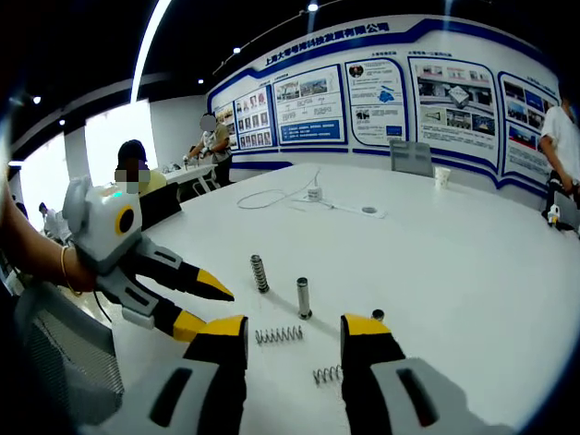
<question>which one is more distant the point at (247, 131) or the point at (352, 194)
(A) the point at (247, 131) (B) the point at (352, 194)</question>
<answer>(A)</answer>
<question>which one is more distant the point at (279, 165) or the point at (348, 238)
(A) the point at (348, 238) (B) the point at (279, 165)</question>
<answer>(B)</answer>
<question>which one is more distant the point at (249, 106) or the point at (450, 141)
(A) the point at (450, 141) (B) the point at (249, 106)</question>
<answer>(B)</answer>
